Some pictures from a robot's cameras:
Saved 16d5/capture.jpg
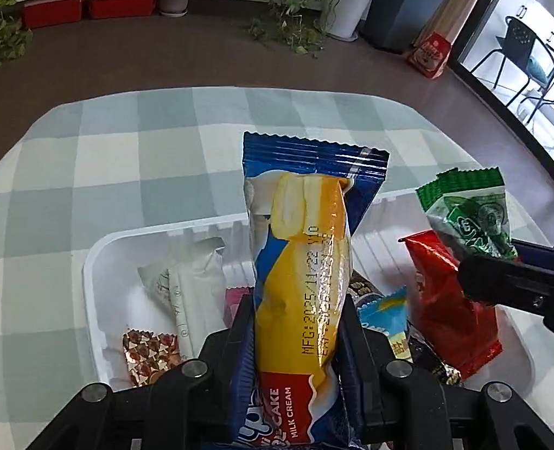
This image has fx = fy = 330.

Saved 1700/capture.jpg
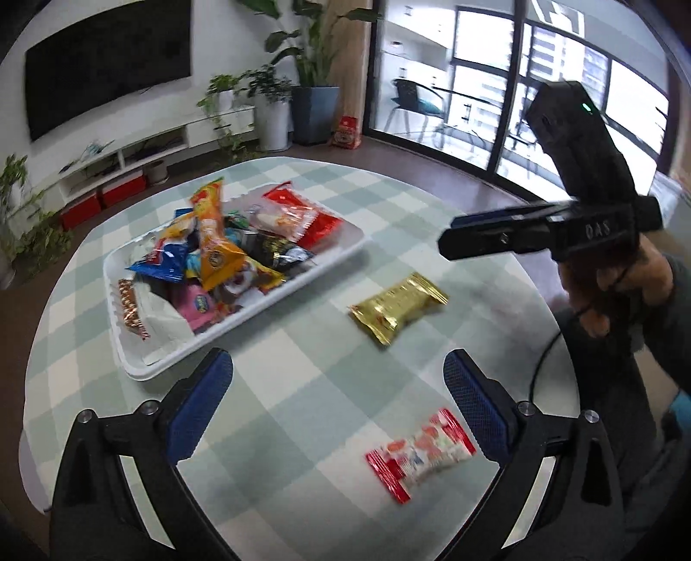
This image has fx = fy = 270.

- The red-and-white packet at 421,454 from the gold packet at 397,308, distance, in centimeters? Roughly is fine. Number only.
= 13
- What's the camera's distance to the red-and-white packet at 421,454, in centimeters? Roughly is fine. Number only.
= 14
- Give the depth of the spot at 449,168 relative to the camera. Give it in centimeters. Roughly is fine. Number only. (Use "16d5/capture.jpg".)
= 36
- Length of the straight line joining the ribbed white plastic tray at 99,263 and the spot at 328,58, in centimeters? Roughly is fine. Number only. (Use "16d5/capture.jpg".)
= 166
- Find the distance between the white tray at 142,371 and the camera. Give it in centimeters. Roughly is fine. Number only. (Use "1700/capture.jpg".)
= 15
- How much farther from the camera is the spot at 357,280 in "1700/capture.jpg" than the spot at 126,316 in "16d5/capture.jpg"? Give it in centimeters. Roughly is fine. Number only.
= 10
